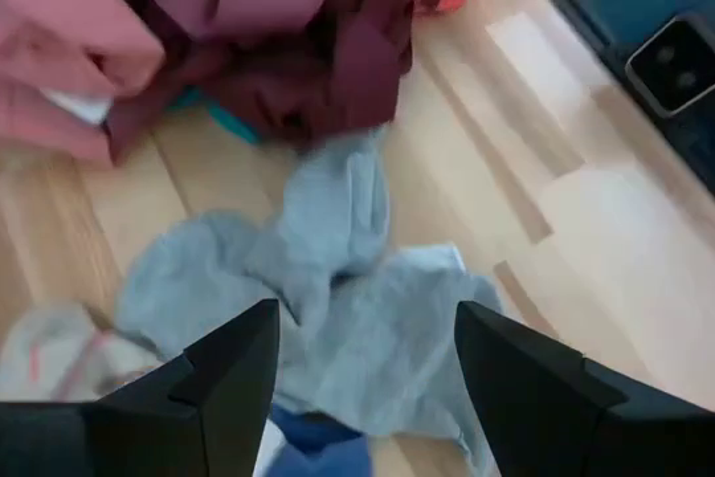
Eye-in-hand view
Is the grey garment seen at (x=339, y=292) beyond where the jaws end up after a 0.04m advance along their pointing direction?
yes
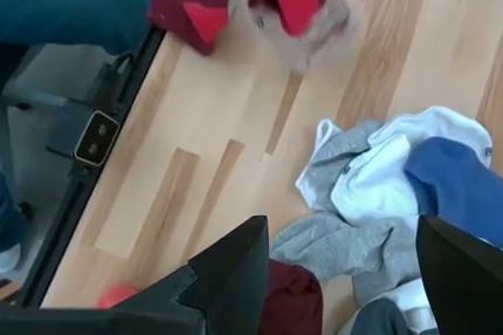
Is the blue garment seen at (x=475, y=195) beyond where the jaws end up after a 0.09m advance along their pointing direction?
yes
